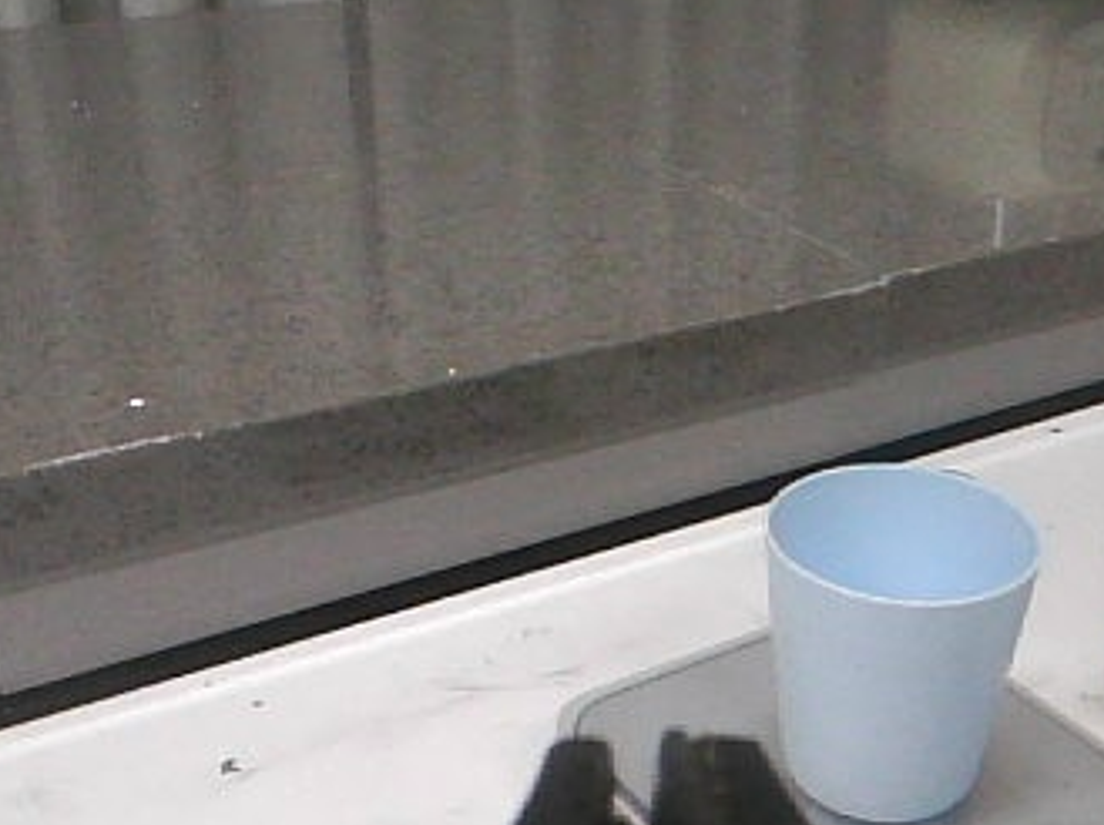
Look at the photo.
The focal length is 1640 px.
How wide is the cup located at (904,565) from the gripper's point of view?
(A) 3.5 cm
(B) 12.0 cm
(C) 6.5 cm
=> C
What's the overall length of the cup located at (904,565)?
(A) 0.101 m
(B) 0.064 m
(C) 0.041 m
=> A
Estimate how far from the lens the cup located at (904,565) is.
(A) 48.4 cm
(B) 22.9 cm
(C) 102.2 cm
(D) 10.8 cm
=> A
